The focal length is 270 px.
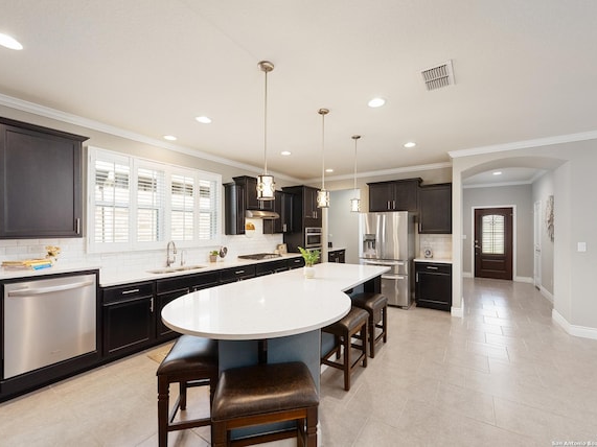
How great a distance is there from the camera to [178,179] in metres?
4.17

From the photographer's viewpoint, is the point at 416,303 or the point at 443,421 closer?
the point at 443,421

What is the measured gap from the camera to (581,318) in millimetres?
3457

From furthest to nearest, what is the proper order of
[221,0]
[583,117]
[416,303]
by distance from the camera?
1. [416,303]
2. [583,117]
3. [221,0]

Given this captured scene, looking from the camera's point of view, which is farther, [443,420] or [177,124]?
[177,124]

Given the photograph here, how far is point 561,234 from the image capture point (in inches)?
150

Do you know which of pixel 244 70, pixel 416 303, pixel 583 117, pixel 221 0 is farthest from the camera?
pixel 416 303

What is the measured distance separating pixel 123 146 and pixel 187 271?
178cm

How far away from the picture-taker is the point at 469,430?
188 centimetres

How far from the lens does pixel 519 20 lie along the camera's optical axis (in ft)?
5.14

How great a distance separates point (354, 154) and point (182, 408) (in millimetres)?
3986

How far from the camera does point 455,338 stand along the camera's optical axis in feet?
11.3

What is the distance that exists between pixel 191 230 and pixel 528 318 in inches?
219

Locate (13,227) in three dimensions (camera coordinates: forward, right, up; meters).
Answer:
(2.52, -2.56, -0.03)

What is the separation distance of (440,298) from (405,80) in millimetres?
3768

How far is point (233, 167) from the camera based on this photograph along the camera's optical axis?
504cm

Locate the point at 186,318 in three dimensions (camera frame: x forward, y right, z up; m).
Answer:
(1.53, -0.62, -0.53)

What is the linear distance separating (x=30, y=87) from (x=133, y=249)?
191cm

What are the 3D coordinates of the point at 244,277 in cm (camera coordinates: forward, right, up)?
(430, -85, -85)

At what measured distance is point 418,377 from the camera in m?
2.57

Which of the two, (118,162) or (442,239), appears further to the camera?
(442,239)

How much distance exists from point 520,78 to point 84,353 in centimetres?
463

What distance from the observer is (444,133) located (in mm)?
3466
